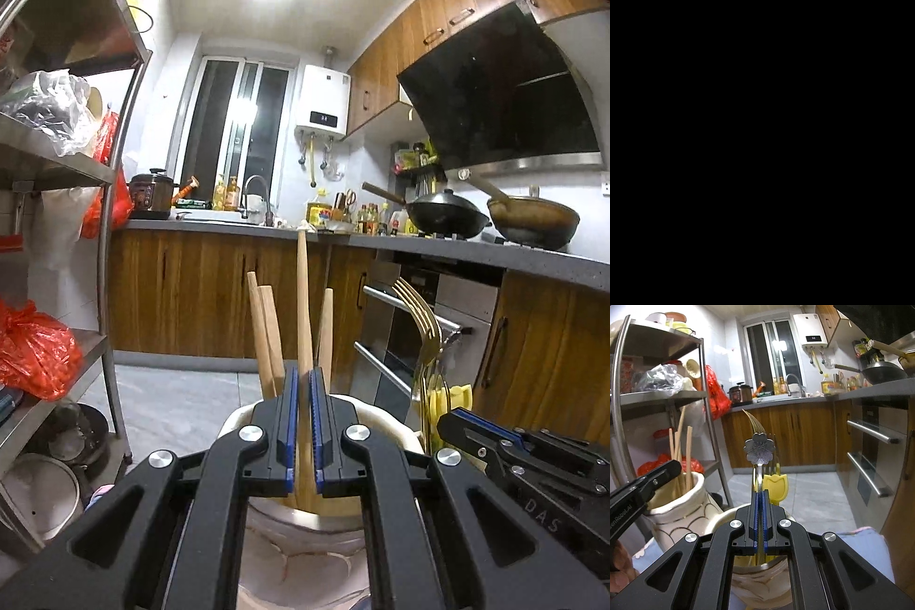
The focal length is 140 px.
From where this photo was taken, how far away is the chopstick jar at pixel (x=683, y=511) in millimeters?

102 mm

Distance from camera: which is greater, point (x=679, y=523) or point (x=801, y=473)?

point (x=801, y=473)

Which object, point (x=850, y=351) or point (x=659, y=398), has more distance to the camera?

point (x=850, y=351)

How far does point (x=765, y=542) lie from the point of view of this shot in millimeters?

68 mm

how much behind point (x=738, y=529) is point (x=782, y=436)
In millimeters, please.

1376 mm

